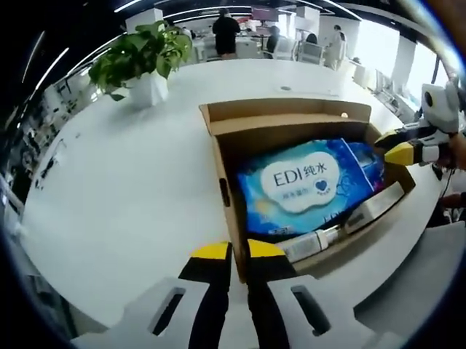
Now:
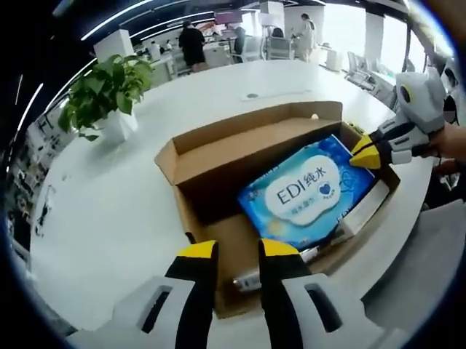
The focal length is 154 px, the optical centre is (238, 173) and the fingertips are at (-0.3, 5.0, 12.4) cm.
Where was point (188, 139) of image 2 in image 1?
[223, 108]
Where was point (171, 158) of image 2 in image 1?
[209, 118]
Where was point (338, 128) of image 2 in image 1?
[363, 129]
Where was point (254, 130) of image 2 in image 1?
[286, 115]
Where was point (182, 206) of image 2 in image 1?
[219, 153]
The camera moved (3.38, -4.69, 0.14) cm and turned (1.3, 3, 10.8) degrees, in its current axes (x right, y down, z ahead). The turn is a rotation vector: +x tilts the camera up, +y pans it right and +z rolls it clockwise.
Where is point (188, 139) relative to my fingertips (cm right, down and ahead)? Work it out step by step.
In image 1: (223, 108)
Lens distortion: too large to triangulate
Depth by eye ≈ 30.0 cm
Right of the camera ≈ -10.2 cm
Down from the camera ≈ -7.0 cm
Offset = (right, down, depth) - fingertips = (-10.2, -7.0, 30.0) - (-0.3, 5.0, 12.4) = (-9.9, -12.0, 17.6) cm
Is that point where the fingertips would close? no
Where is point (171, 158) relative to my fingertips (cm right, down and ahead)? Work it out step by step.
In image 1: (209, 118)
Lens distortion: small
Without the rotation = (209, 118) rotated by (-1.3, -3, -10.8) degrees = (191, 128)
Parallax in y = 128 - 158 = -30 px
Pixels from centre = 128 - 173 = -45 px
Depth = (focal length * move down - pixels from centre * move ahead) / parallax = (154 * (-4.69) - (-45) * 0.14) / (-30) = (-722.26 - (-6.3)) / (-30) = -715.96 / (-30) = 23.9 cm
Right of the camera ≈ -11.2 cm
Down from the camera ≈ -2.4 cm
Offset = (right, down, depth) - fingertips = (-11.2, -2.4, 23.9) - (-0.3, 5.0, 12.4) = (-10.9, -7.4, 11.5) cm
Is that point where the fingertips would close? no
